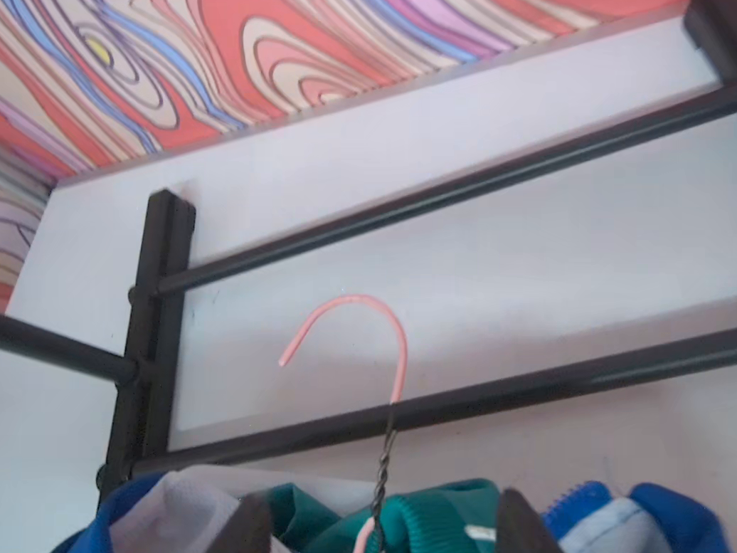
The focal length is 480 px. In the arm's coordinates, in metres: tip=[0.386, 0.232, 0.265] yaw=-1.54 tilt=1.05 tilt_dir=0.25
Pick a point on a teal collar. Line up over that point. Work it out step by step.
Teal collar: at (428, 522)
Going straight down, the gripper lands at: (532, 545)
Offset right in the image ≈ -0.022 m
Offset up in the image ≈ 0.005 m
Image right, in the arm's axes = (cos(yaw), sin(yaw)) = (cos(-1.54), sin(-1.54)) = (0.031, -1.000)
Image up, in the arm's axes = (-sin(yaw), cos(yaw)) = (1.000, 0.031)
Move = offset right × image right + offset up × image up = -0.022 × (0.031, -1.000) + 0.005 × (1.000, 0.031) = (0.004, 0.022) m
Target = tip + move = (0.386, 0.232) + (0.004, 0.022) = (0.390, 0.254) m
Length of the move = √(0.004² + 0.022²) = 0.022 m
Lined up before moving (within 0.02 m)? 0.022 ≥ 0.02, so no
